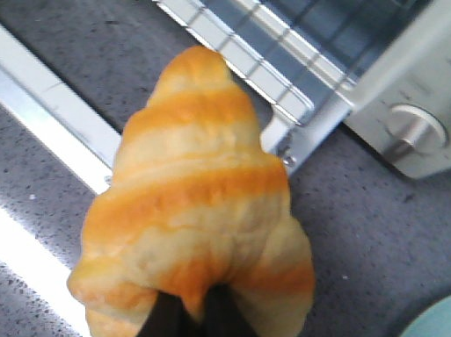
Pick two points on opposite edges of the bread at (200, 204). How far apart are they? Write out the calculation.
Physical size ≈ 5.7 cm
Edge pixels: (93, 202), (289, 206)
Apparent size = √((289 − 93)² + (206 − 202)²) = 196 px
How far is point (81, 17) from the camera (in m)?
0.336
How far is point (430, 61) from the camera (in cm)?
21.2
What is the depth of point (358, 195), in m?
0.330
